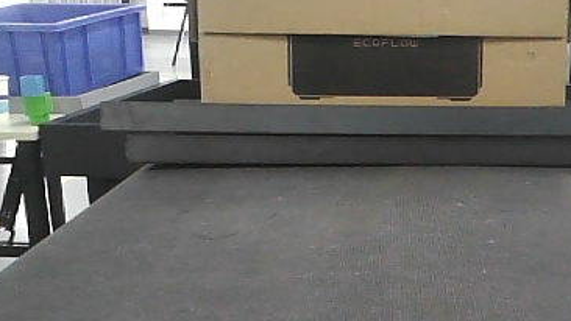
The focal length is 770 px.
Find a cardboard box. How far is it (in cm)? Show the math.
Position in the image: (425, 17)
Endpoints: (198, 15), (566, 18)
Size in pixels = √((566 - 198)² + (18 - 15)²) = 368 px
True size ≈ 46.0 cm
Depth = focal length × true size / size in pixels = 770 × 46.0 / 368 = 96.2 cm
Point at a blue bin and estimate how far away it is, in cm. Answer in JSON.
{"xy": [86, 45], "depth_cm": 155.2}
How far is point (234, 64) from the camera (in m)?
0.94
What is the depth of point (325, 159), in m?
0.95
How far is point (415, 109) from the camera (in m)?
0.93
